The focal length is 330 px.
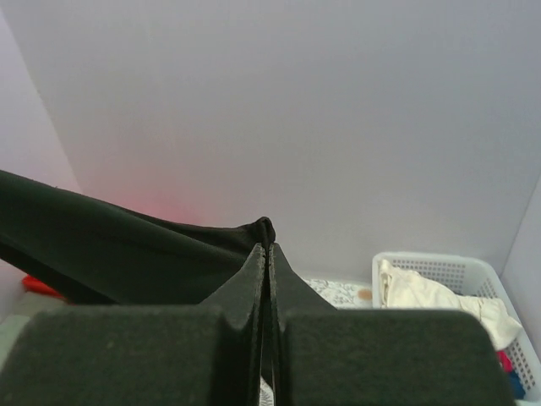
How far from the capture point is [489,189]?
2.228 ft

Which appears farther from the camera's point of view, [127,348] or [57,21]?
[57,21]

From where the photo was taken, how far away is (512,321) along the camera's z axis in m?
0.606

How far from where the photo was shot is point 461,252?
0.771 m

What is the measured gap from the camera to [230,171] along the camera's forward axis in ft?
2.793

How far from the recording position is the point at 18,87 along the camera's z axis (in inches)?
33.18

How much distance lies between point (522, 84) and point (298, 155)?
17.02 inches

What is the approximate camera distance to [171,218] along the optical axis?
1.007m

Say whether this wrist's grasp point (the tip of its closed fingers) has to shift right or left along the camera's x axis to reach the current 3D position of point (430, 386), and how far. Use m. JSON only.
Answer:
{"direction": "right", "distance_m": 0.016}

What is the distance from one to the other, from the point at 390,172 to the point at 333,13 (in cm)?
33.8

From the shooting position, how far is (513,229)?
2.319 feet

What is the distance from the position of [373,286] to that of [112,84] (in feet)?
2.597

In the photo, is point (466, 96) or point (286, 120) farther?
point (286, 120)

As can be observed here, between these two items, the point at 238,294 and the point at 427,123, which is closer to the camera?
the point at 238,294

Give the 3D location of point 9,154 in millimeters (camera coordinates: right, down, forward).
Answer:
(-666, -134, 838)

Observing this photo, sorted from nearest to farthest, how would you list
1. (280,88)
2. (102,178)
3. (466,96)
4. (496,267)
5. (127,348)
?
(127,348)
(466,96)
(280,88)
(496,267)
(102,178)

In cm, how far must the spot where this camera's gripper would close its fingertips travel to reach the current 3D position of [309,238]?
74.2

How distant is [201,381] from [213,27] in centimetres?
75.5

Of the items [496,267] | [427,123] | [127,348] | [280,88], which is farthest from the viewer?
[496,267]

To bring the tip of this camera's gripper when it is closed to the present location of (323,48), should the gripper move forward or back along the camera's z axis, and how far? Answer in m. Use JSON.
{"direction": "forward", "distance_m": 0.483}

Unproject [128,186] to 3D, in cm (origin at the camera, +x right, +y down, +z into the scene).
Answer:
(-42.5, -6.1, 99.1)

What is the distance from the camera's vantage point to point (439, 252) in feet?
2.588

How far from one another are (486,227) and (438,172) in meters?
0.172

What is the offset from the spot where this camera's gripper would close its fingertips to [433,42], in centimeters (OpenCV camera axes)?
(28.4, -30.5, 42.3)

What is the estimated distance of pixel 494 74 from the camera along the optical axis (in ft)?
1.873

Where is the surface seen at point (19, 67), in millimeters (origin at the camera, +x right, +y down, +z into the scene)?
(-645, -357, 841)

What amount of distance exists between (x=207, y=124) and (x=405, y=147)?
45.3 cm
